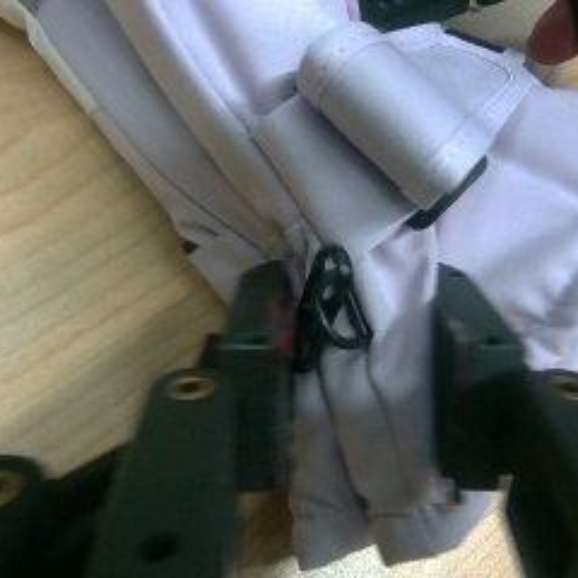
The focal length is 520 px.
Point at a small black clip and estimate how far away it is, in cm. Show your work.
Position in the image: (328, 295)
Opposite edges: (299, 309), (360, 309)
Span in the image = 360 - 299 = 61 px
Real span ~ 1.0 cm
Distance from the camera = focal length * real span / span in the image = 520 * 1.0 / 61 = 8.5 cm
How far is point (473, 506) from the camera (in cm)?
8.6
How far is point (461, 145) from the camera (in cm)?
7.9
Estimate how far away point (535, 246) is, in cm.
10.1
